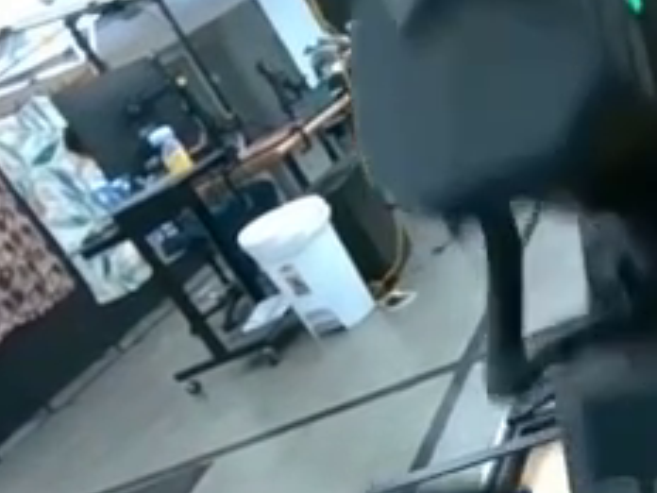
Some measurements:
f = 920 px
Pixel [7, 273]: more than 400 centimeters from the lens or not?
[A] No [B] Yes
[B] Yes
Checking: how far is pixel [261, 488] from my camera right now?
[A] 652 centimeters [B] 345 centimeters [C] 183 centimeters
[B] 345 centimeters
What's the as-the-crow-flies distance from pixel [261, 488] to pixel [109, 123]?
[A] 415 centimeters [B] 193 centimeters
[B] 193 centimeters
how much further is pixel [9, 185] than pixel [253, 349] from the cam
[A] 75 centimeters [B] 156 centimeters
[B] 156 centimeters
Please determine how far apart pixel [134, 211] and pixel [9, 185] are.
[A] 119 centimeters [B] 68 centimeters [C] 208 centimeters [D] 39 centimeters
[C] 208 centimeters
